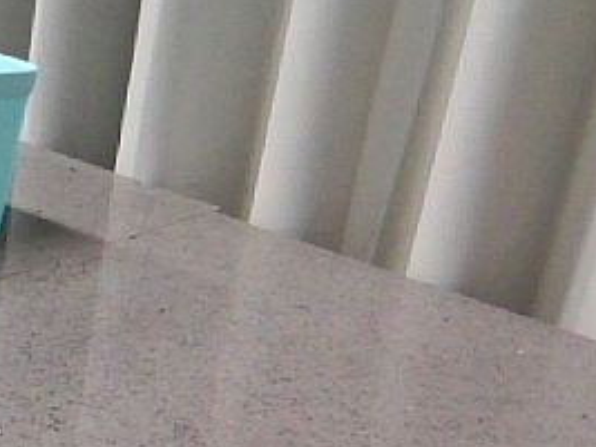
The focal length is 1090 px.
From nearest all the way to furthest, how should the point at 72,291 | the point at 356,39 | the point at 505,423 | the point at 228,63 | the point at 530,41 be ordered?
the point at 505,423, the point at 72,291, the point at 530,41, the point at 356,39, the point at 228,63

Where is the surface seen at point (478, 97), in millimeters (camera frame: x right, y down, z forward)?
(112, -78, 681)

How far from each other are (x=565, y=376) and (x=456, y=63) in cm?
21.6

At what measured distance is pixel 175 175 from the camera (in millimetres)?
801

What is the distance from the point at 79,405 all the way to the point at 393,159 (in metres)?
0.351

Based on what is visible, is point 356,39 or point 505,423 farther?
point 356,39

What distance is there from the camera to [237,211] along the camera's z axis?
80.2 centimetres

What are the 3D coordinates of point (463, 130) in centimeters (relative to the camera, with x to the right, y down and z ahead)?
(10.3, -5.8, 69.0)

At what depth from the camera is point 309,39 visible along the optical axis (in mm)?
722

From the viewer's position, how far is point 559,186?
702 millimetres

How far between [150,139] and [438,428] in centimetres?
37.1

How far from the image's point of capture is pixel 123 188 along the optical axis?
78.2 centimetres

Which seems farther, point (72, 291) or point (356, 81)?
point (356, 81)

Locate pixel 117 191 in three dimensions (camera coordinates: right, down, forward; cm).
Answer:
(-12.8, -2.3, 77.3)

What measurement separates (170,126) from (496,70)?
0.244 m

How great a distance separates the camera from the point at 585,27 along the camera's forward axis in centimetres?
67.2

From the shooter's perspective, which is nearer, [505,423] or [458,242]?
[505,423]

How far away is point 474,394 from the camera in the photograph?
55.0cm

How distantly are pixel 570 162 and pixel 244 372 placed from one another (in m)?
0.286

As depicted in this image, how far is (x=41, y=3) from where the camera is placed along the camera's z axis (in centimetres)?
80.3

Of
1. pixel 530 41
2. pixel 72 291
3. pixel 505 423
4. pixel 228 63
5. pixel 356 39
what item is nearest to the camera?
pixel 505 423

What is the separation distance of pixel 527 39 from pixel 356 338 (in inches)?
8.51

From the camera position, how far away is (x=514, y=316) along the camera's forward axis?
2.231 ft
